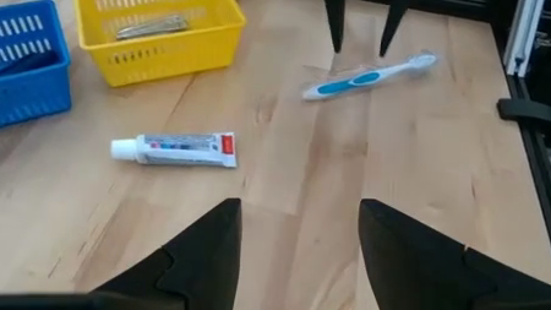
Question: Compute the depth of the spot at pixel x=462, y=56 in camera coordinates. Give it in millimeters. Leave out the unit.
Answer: 471

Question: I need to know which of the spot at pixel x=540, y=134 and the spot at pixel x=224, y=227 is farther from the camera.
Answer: spot at pixel x=540, y=134

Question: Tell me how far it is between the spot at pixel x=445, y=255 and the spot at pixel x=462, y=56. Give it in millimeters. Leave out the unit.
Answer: 462

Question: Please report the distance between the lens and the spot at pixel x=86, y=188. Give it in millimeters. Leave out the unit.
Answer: 311

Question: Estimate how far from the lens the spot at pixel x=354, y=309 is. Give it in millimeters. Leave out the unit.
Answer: 268

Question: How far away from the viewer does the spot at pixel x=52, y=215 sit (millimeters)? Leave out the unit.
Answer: 293

